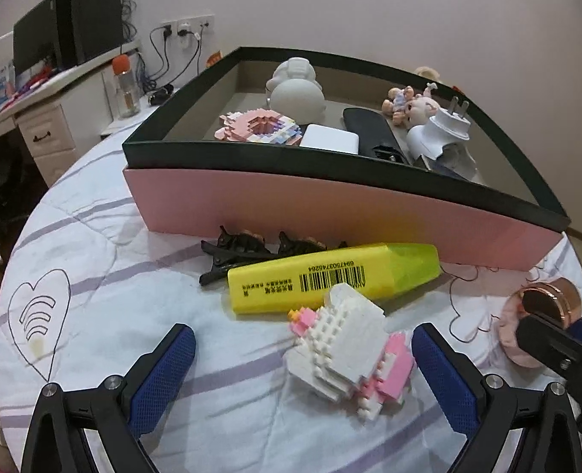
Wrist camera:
1. Can you estimate how far point 179,228 is from point 406,369?
(a) 0.134 metres
(b) 0.202 metres
a
2. Can you estimate how far point 151,260 is from point 339,229?
(a) 0.101 metres
(b) 0.047 metres
a
3. Can you estimate how far point 143,100 is from point 441,70?
(a) 2.097 metres
(b) 1.311 metres
b
4. How far is point 496,287 from where the picture was taken?
(a) 0.134 metres
(b) 0.065 metres
(c) 0.192 metres
(d) 0.093 metres
a
5. Do you think point 151,260 or point 406,369 is closer to the camera?
(a) point 151,260
(b) point 406,369
b
6. What's the extra depth of point 441,70 beyond point 179,228?
(a) 0.712 metres
(b) 3.295 metres
(c) 1.532 metres
(d) 7.089 metres
a
